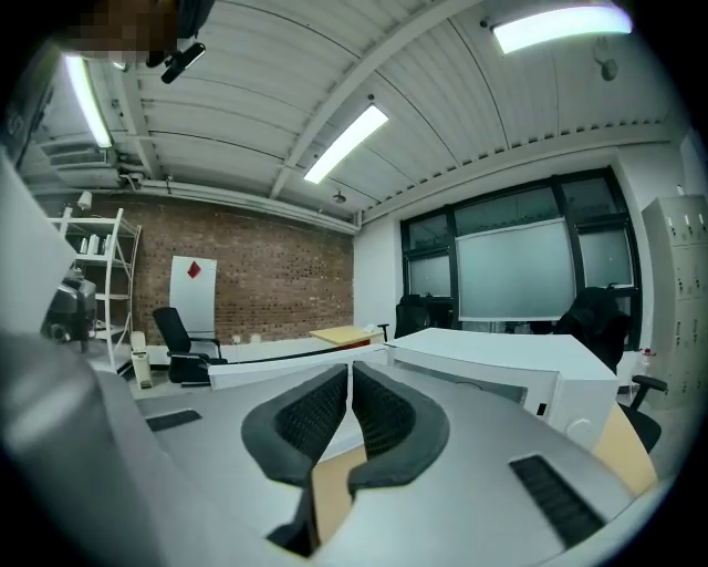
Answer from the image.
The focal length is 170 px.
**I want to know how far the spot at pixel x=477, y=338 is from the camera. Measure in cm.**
Roughly 39.2 centimeters from the viewpoint.

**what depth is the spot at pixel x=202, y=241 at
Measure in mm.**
The camera is 2046 millimeters from the spot at pixel x=202, y=241.

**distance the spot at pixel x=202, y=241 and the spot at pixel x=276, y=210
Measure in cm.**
Roughly 129.2 centimeters in a straight line.

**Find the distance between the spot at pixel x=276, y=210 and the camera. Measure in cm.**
It's roughly 259.4 centimeters from the lens.

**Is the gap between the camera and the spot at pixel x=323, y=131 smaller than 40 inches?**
No.

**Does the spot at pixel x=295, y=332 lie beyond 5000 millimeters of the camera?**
No.

